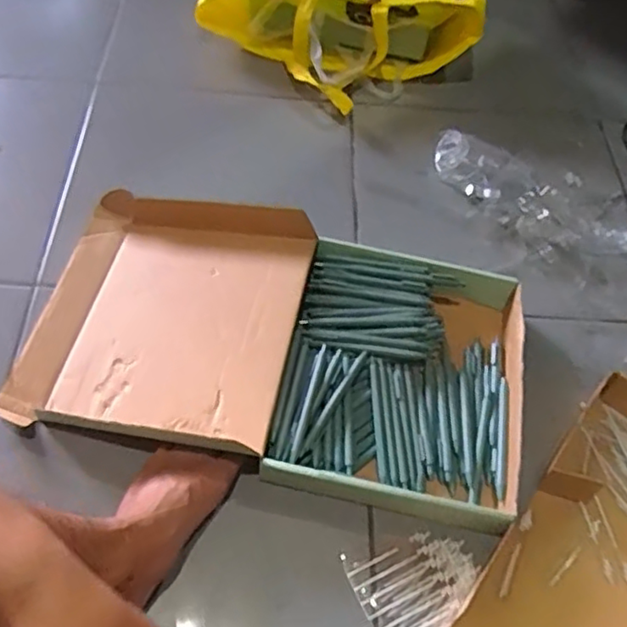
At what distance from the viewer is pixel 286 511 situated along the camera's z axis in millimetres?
628

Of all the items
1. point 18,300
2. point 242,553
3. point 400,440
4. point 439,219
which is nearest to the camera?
point 242,553

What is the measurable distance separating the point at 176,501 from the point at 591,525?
42.9 centimetres

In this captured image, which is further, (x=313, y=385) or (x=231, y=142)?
(x=231, y=142)

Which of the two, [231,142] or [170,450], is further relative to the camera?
[231,142]

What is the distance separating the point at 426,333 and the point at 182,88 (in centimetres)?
53.2

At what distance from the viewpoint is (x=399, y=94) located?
104.0cm

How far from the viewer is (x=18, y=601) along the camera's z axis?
221mm

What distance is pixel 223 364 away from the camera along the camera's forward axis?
2.197 ft

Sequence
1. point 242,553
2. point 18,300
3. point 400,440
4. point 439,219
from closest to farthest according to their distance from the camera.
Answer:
point 242,553
point 400,440
point 18,300
point 439,219

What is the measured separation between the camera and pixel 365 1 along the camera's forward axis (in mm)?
1040

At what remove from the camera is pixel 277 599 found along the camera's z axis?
1.908 feet

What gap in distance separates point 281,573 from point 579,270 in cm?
55.7

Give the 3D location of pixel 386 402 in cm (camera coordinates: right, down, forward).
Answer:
(7.9, 10.0, 68.7)

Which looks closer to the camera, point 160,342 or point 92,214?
point 160,342

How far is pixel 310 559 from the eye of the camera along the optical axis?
1.988ft

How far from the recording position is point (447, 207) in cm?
91.2

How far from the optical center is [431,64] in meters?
1.038

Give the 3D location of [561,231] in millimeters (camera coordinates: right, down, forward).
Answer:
(333, -108, 876)

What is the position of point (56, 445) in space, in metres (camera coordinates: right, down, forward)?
(-0.276, 0.142, 0.643)

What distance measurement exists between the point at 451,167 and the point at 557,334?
0.942 feet

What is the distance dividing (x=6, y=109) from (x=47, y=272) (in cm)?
34.7

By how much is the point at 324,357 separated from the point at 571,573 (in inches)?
13.01
